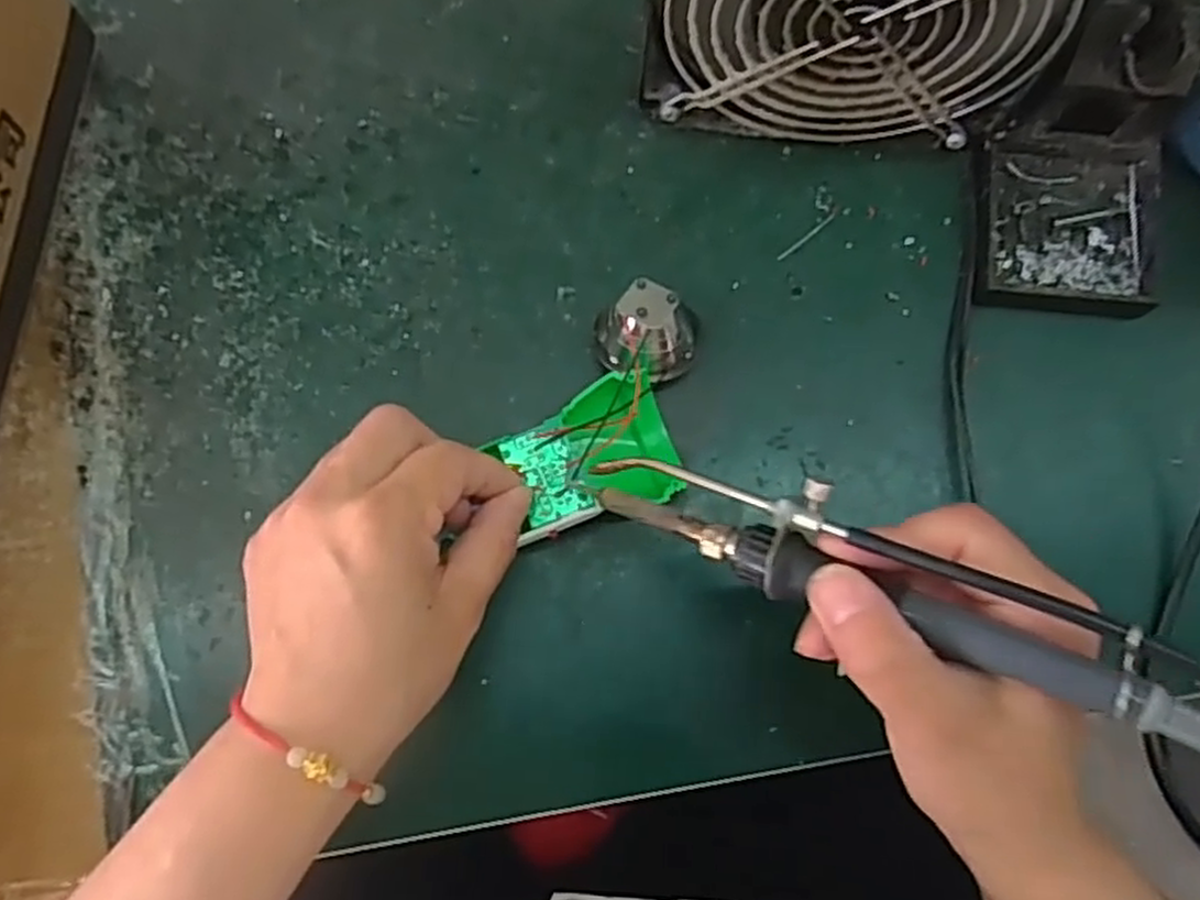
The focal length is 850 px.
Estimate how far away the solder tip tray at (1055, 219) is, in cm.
36.5
